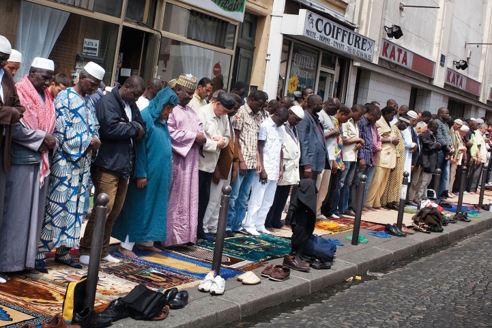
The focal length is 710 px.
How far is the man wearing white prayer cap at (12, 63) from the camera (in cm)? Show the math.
Edges: (13, 49), (13, 81)
True size across the view ≈ 33.9 cm
Size in pixels = 81 − 49 = 32 px
Distance = focal length × true size ÷ size in pixels = 710 × 33.9 ÷ 32 = 752.2 cm
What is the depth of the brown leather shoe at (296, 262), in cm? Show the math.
Edges: (283, 259), (310, 268)
True size across the view ≈ 32.2 cm
Size in pixels = √((310 − 283)² + (268 − 259)²) = 28 px
Distance = focal length × true size ÷ size in pixels = 710 × 32.2 ÷ 28 = 816.5 cm
